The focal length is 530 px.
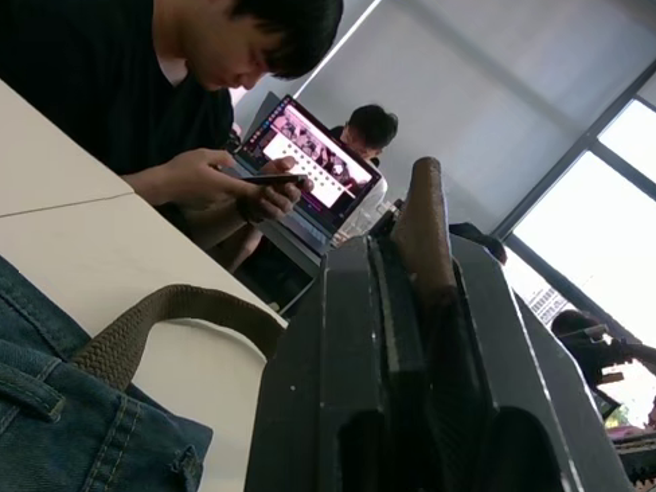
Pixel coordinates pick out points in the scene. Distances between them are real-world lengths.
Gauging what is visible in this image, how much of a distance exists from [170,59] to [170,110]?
8.3cm

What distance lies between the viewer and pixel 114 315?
0.38m

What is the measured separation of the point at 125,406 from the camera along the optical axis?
0.952 ft

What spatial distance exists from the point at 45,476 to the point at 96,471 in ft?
0.08

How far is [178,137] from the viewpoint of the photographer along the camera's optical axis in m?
0.94

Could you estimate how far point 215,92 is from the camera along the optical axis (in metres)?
0.96

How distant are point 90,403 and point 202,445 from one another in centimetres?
7.3

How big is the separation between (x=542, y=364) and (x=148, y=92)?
0.90 metres

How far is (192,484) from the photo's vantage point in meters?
0.29

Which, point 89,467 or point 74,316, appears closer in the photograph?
point 89,467

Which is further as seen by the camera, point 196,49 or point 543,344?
point 196,49

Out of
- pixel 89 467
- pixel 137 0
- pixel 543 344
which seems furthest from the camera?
pixel 137 0

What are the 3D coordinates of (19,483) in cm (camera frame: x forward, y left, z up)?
(22.1, 12.6, -9.7)

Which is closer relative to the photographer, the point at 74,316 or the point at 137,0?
the point at 74,316

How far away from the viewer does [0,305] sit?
298 millimetres

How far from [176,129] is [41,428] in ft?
2.45

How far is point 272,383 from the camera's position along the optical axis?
6.5 centimetres

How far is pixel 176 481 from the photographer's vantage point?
279 millimetres

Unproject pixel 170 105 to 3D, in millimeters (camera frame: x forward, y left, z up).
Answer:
(901, 263, 234)

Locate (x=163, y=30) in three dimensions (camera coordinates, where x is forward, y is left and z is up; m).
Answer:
(0.846, 0.258, 0.339)

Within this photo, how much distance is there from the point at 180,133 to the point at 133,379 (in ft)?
2.22

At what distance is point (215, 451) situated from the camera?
0.33 meters

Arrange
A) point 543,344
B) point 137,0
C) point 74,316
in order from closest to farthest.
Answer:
1. point 543,344
2. point 74,316
3. point 137,0
